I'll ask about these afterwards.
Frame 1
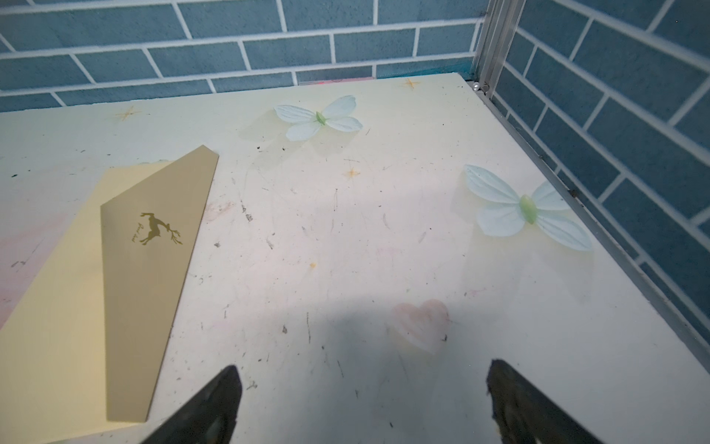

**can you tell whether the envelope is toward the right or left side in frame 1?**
left

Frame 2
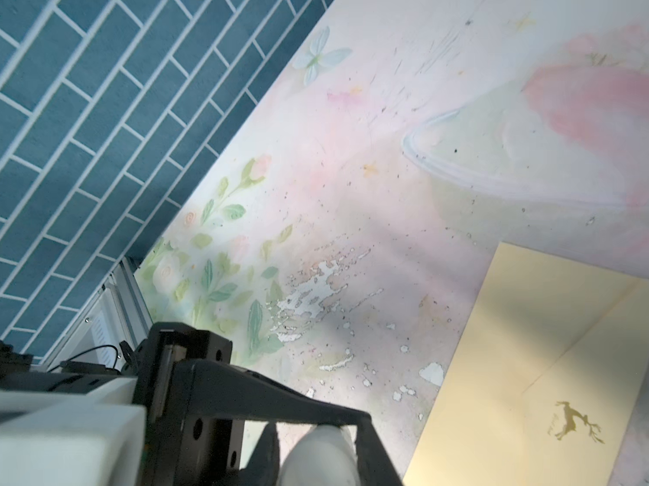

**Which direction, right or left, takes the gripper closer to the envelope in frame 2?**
right

